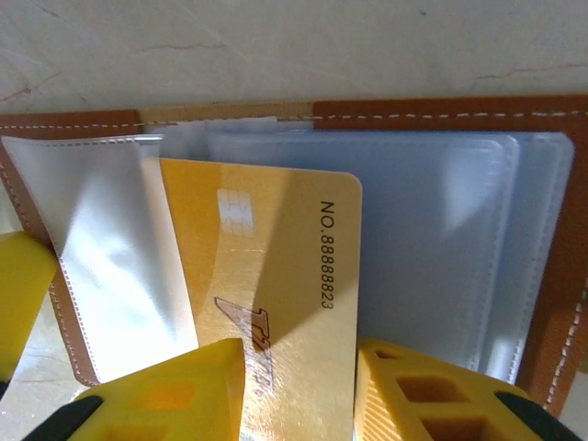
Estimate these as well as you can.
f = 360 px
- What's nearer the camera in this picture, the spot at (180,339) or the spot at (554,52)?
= spot at (554,52)
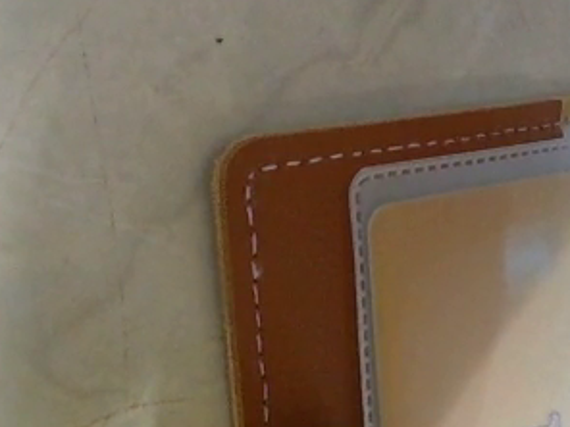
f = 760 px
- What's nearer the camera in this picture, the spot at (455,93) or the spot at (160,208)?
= spot at (160,208)
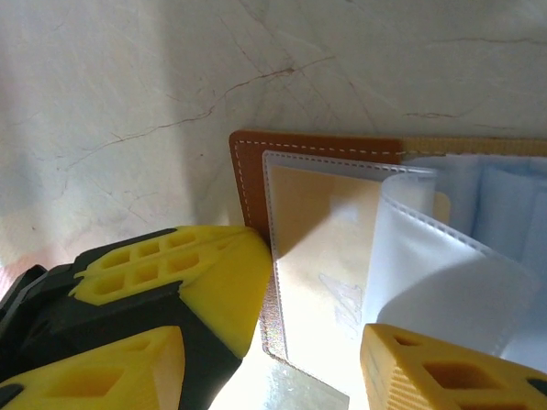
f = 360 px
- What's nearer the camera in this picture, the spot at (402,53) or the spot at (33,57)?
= spot at (402,53)
